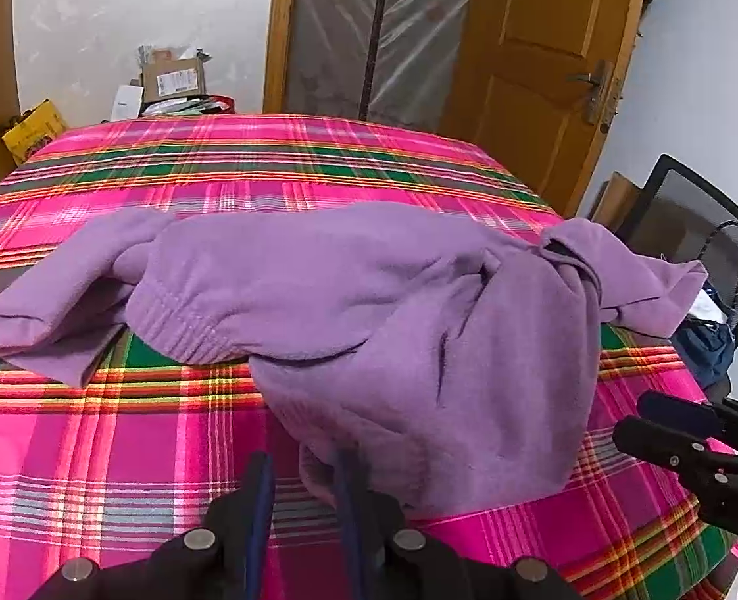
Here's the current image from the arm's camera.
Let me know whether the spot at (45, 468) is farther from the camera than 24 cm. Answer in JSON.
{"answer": false}
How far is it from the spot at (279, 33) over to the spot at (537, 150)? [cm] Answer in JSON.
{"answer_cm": 93.0}
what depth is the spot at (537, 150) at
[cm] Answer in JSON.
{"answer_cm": 109.0}
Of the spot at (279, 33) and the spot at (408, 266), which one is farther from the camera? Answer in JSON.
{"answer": "spot at (279, 33)"}
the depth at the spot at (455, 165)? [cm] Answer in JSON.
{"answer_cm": 59.3}
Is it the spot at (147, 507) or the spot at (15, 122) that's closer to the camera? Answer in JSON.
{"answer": "spot at (147, 507)"}
